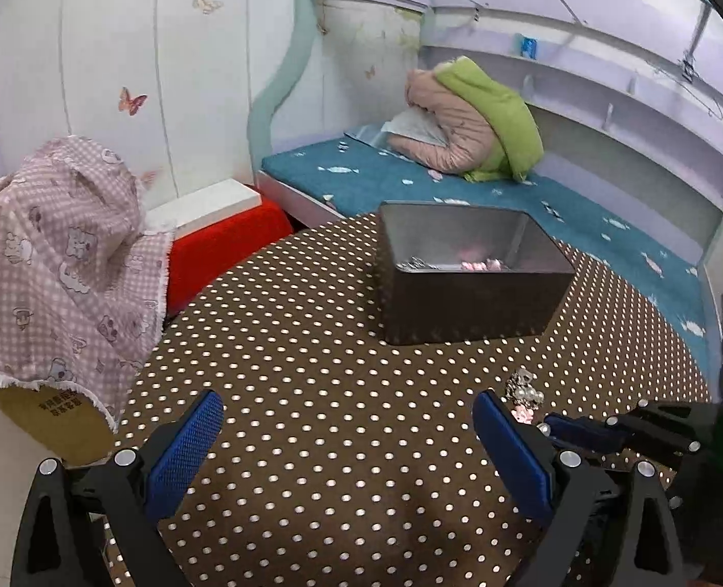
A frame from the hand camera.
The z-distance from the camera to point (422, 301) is 19.7 centimetres.
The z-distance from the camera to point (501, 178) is 128.3 centimetres.
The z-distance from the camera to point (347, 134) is 157.1 centimetres.
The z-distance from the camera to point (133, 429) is 15.4 centimetres.
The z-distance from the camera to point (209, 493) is 13.4 centimetres.
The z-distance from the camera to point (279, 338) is 22.5 centimetres.
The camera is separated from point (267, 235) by 120.5 centimetres.
